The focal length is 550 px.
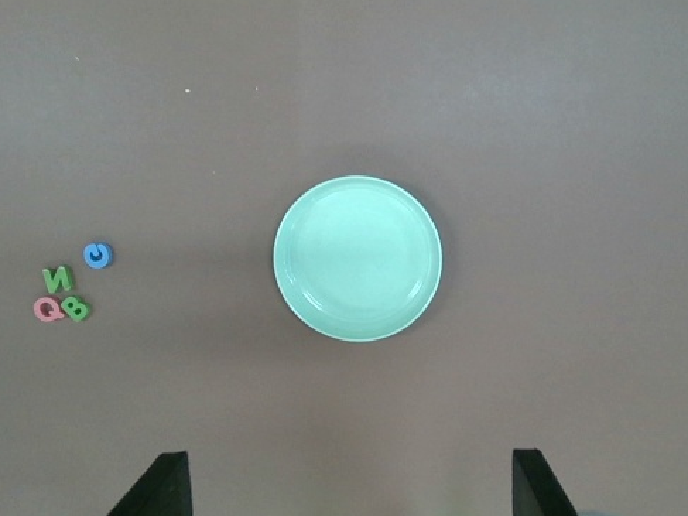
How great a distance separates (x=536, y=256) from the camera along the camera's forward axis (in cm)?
64.5

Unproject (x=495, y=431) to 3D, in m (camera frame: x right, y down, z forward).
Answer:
(0.196, 0.225, 0.691)

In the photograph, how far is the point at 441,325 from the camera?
2.208 feet

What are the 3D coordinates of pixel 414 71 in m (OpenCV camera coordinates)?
(0.081, -0.214, 0.623)

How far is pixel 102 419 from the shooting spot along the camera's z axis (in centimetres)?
74.5

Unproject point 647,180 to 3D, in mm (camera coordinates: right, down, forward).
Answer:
(357, -92, 615)

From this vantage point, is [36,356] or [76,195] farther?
[36,356]

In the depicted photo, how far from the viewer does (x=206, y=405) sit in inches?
28.56

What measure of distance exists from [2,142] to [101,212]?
143 millimetres

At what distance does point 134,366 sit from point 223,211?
23.9 cm

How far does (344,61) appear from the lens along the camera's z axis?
63.0 centimetres

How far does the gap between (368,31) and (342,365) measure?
40.1 cm

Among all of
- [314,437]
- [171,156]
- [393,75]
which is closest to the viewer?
[393,75]

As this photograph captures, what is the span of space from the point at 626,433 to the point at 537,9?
532 mm

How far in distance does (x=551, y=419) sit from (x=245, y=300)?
1.372 feet

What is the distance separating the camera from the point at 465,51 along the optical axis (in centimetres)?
61.3

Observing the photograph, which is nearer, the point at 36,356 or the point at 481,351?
the point at 481,351

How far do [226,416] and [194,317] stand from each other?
0.138 meters

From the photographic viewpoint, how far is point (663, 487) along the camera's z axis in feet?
2.232

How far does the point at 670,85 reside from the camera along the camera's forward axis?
594 mm

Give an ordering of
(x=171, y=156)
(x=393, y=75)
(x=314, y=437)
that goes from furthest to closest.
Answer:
(x=314, y=437) > (x=171, y=156) > (x=393, y=75)

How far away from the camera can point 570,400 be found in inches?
26.49
